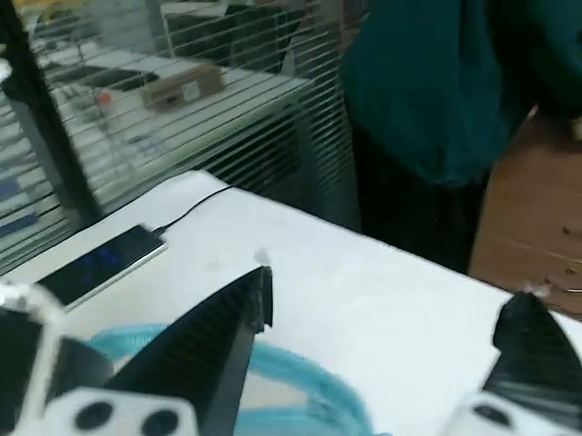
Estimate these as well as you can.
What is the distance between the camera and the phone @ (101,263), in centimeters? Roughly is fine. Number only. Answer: 52
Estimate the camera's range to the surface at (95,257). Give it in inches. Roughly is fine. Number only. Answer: 21
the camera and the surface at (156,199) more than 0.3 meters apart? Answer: yes
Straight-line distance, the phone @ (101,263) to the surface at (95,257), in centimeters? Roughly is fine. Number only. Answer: 2
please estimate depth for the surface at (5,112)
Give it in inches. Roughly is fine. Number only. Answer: 21
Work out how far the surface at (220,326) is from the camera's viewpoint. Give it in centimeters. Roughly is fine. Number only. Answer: 10
